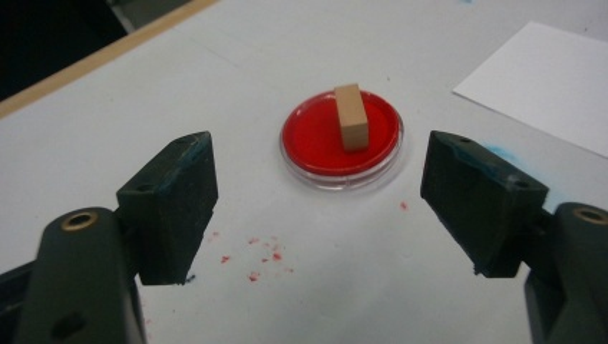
Is the distance from the camera to the spot at 55,112 smaller than the distance from the camera to the dish seen at 316,146? (Y/N)
Answer: N
Is the distance from the camera to the spot at 446,101 smaller than the distance from the camera to the spot at 250,221? (Y/N)
Answer: N
Is the distance from the camera to the spot at 552,280 smaller than the distance from the camera to the spot at 319,169? (Y/N)
Answer: Y
Can you tell if the spot at 545,159 is more than 10cm away from the camera? (Y/N)
Answer: Y
The dish seen at 316,146 from the spot at 250,221, distance? (Unit: cm) No need to be exact.
Answer: 6cm
How far from the camera would you say the spot at 396,126 is? (Unit: cm) No need to be exact.
Answer: 19cm
For the log: distance between the spot at 396,126 and the spot at 55,112? (Unit: cm) No need to be exact.
Answer: 33cm
